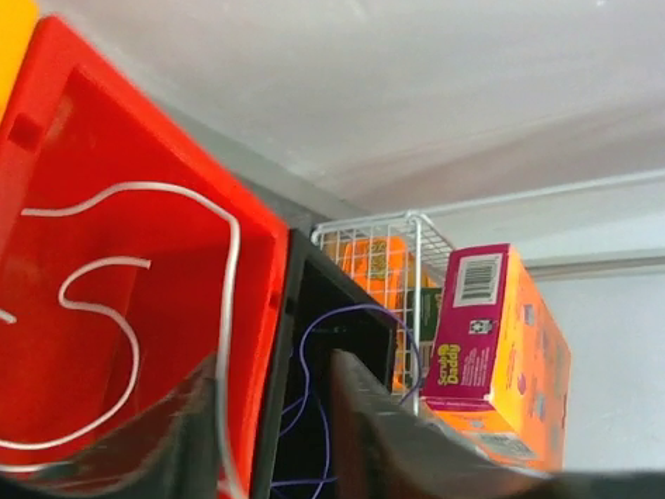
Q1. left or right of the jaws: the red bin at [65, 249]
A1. left

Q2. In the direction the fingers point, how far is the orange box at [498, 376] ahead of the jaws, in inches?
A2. 3.0 inches

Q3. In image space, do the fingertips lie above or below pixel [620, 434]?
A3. above

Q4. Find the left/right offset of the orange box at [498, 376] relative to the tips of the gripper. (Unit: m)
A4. right: 0.119 metres

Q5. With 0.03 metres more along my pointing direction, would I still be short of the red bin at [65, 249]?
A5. yep

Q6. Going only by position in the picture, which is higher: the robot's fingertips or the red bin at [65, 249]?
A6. the red bin at [65, 249]

